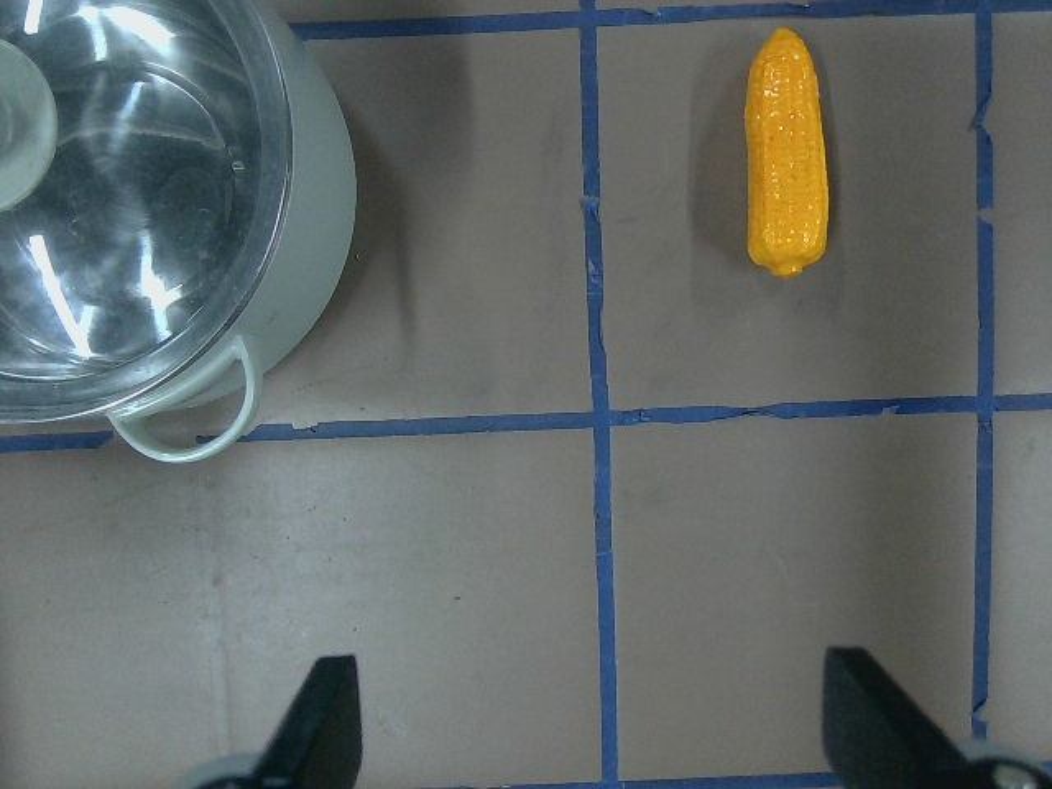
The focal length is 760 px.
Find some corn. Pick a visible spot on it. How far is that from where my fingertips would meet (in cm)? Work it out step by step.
Where the fingertips would meet: at (587, 675), depth ≈ 16.0 cm
Corn: at (786, 147), depth ≈ 42.1 cm
Ahead = object depth − fingertip depth = 42.1 − 16.0 = 26.1 cm
Right of the fingertips ≈ 12.8 cm
Down from the fingertips ≈ -19.4 cm
Distance = √(ahead² + right² + down²) = √(26.1² + 12.8² + (-19.4)²) = 34.9 cm
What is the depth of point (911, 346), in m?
0.464
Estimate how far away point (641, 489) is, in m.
0.470
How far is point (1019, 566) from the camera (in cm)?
47.5
